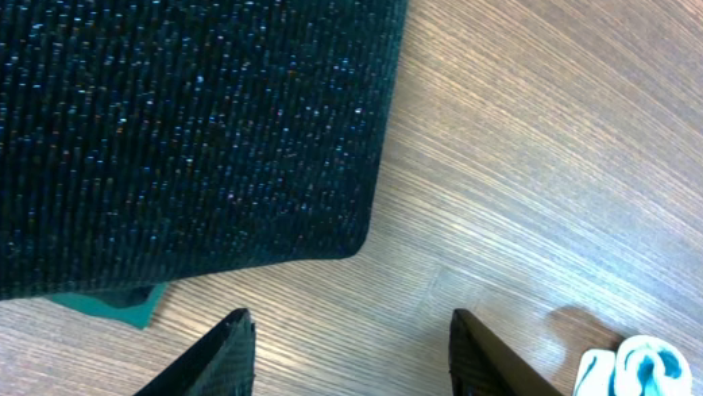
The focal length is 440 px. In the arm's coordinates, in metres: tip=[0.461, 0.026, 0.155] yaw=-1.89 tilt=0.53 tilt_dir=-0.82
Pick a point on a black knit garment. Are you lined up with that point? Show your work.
Black knit garment: at (161, 65)
Going straight down, the gripper lands at: (274, 233)
Error right in the picture ≈ -0.043 m
Error up in the picture ≈ 0.060 m
Picture right, in the arm's axes = (cos(yaw), sin(yaw)) = (cos(-1.89), sin(-1.89)) = (-0.314, -0.949)
Picture up, in the arm's axes = (-sin(yaw), cos(yaw)) = (0.949, -0.314)
Move = error right × picture right + error up × picture up = -0.043 × (-0.314, -0.949) + 0.060 × (0.949, -0.314) = (0.070, 0.022) m
Goal = tip + move = (0.461, 0.026) + (0.070, 0.022) = (0.531, 0.048) m
Length of the move = √(0.070² + 0.022²) = 0.073 m
Lined up (within 0.02 m)? 0.073 ≥ 0.02, so no
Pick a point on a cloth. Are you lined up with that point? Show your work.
Cloth: at (634, 381)
Going straight down, the gripper lands at: (274, 233)
Error right in the picture ≈ 0.277 m
Error up in the picture ≈ -0.122 m
Picture right, in the arm's axes = (cos(yaw), sin(yaw)) = (cos(-1.89), sin(-1.89)) = (-0.314, -0.949)
Picture up, in the arm's axes = (-sin(yaw), cos(yaw)) = (0.949, -0.314)
Move = error right × picture right + error up × picture up = 0.277 × (-0.314, -0.949) + (-0.122) × (0.949, -0.314) = (-0.203, -0.225) m
Goal = tip + move = (0.461, 0.026) + (-0.203, -0.225) = (0.258, -0.199) m
Length of the move = √((-0.203)² + (-0.225)²) = 0.303 m
Lined up (within 0.02 m)? 0.303 ≥ 0.02, so no
